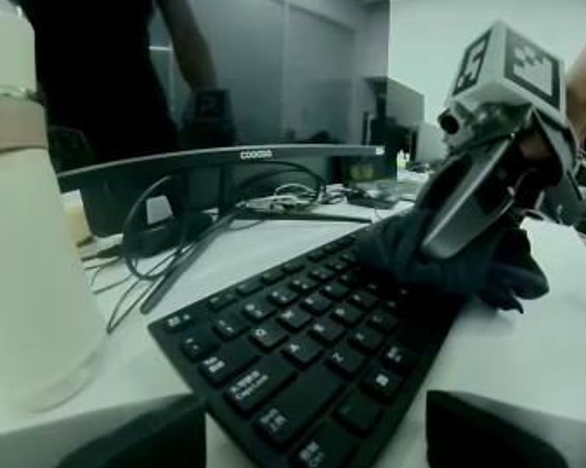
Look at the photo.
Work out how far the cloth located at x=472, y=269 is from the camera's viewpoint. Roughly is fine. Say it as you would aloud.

fifteen centimetres

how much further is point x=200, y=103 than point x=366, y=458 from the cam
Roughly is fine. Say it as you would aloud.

eighteen centimetres

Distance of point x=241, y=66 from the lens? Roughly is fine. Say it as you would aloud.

twenty-seven centimetres

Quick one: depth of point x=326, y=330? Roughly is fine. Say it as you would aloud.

twelve centimetres

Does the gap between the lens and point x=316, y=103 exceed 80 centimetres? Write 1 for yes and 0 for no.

0

